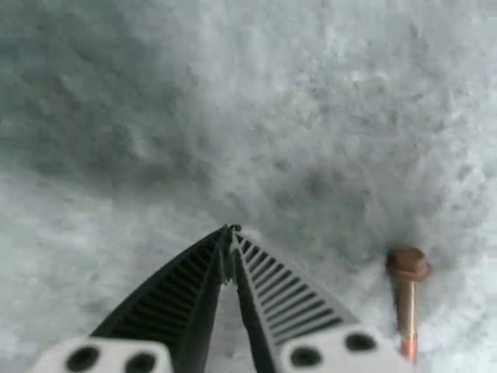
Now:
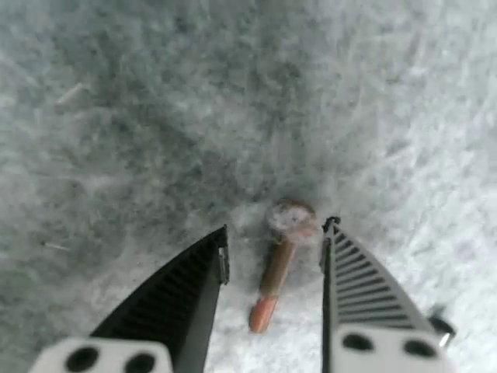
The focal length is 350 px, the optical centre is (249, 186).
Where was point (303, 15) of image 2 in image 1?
[358, 119]
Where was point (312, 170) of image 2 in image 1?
[405, 219]
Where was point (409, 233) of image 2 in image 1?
out of view
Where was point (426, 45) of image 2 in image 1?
[453, 93]
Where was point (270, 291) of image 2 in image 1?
[408, 330]
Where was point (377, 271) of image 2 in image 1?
on the gripper
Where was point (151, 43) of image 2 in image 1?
[266, 185]
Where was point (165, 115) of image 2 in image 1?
[287, 227]
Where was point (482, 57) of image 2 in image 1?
out of view
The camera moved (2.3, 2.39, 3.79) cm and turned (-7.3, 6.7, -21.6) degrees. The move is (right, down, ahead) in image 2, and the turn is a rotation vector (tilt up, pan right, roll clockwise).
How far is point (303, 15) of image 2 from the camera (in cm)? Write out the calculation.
In image 1: (358, 119)
Lens distortion: small
Corrected for the turn = (358, 119) rotated by (7.3, -6.7, 21.6) degrees = (342, 113)
Parallax in y = 113 − 15 = 98 px
Pixels from centre = 113 − 186 = -73 px
Depth = (focal length × move down − pixels from centre × move ahead) / parallax = (350 × 2.39 − (-73) × 3.79) / 98 = (836.5 − (-276.67)) / 98 = 1113.17 / 98 = 11.4 cm
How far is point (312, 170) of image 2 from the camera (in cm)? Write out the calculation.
In image 1: (405, 219)
Lens distortion: small
Corrected for the turn = (405, 219) rotated by (7.3, -6.7, 21.6) degrees = (344, 220)
Parallax in y = 220 − 170 = 50 px
Pixels from centre = 220 − 186 = 34 px
Depth = (focal length × move down − pixels from centre × move ahead) / parallax = (350 × 2.39 − 34 × 3.79) / 50 = (836.5 − 128.86) / 50 = 707.64 / 50 = 14.2 cm
